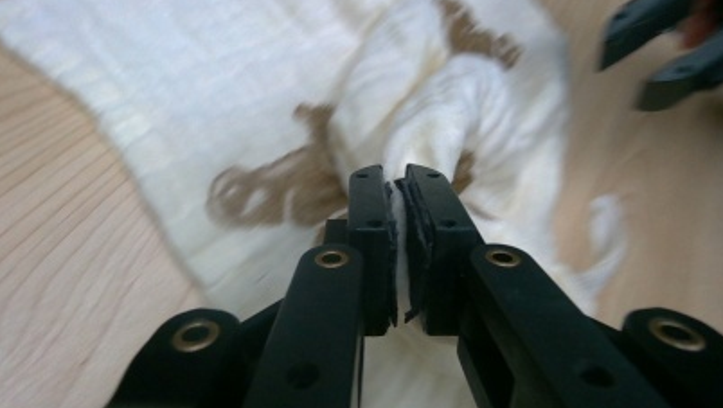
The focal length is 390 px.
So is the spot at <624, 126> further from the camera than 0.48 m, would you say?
no
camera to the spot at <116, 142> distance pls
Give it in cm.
13.8 cm
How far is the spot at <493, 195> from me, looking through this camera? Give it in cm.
14.1 cm
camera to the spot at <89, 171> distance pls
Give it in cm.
13.1 cm
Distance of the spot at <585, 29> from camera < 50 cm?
yes
